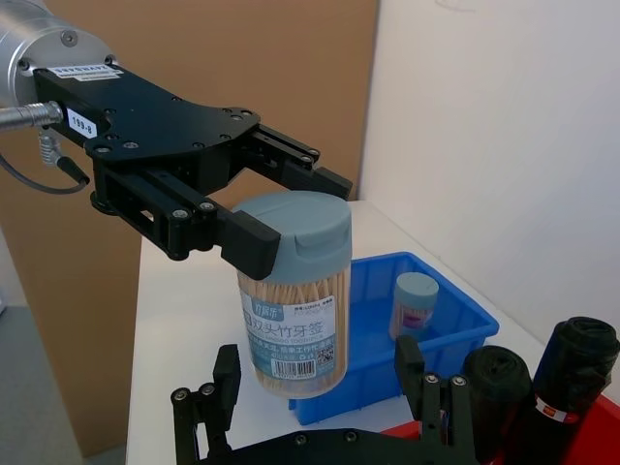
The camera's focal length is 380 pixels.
In this picture, how far from the camera is pixel (161, 388) (meters)?
0.394

How far away does pixel (530, 334) sit from the point where this was shot (meters)?
0.507

I want to know how far pixel (537, 410) is from pixel (161, 388). (Unit: meters)
0.347

Depth of pixel (66, 42) from the viewer (meters)?
0.181

Tell me the distance from the camera to pixel (307, 188). (Unit: meters)
0.175

need distance pixel (307, 188) to pixel (279, 135)
(Unit: meters)
0.035

